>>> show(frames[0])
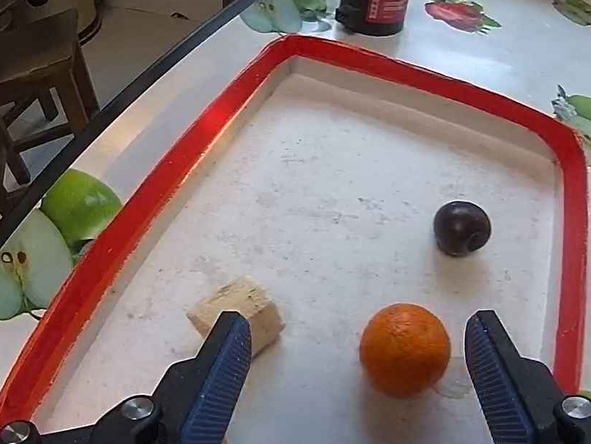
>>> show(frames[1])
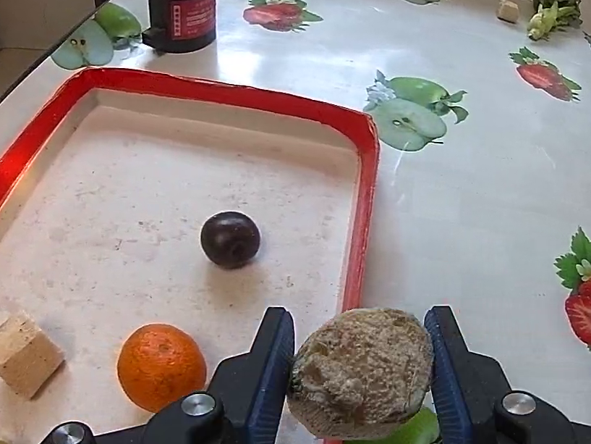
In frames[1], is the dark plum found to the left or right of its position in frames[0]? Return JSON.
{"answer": "left"}
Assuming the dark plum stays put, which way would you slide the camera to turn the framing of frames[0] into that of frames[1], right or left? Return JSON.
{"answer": "right"}
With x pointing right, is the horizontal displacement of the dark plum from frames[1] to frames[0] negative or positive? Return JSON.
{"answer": "positive"}
